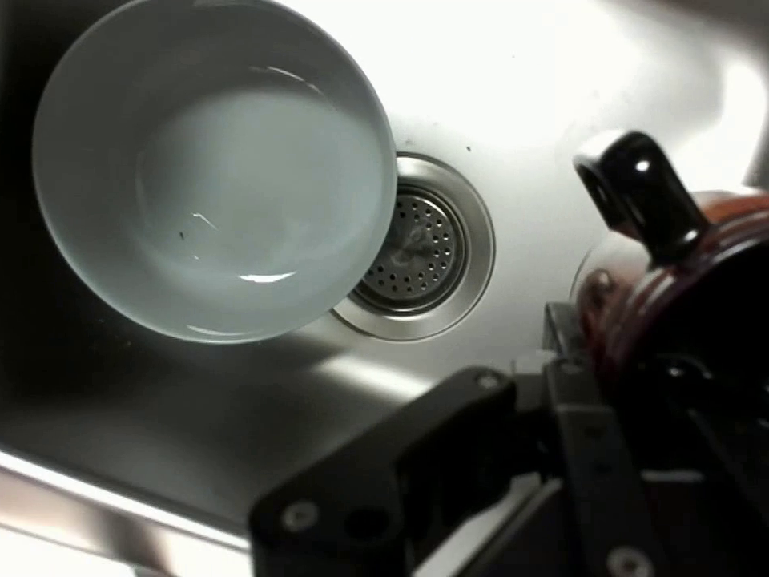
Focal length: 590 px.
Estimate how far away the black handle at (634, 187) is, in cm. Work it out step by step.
True size: about 3.2 cm
Edges: (607, 144), (682, 260)
Size in the image = sqrt((682 - 607)^2 + (260 - 144)^2) = 138 px
Depth = focal length * true size / size in the image = 590 * 3.2 / 138 = 13.7 cm
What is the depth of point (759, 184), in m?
0.371
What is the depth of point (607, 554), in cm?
7.4
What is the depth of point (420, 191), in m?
0.372
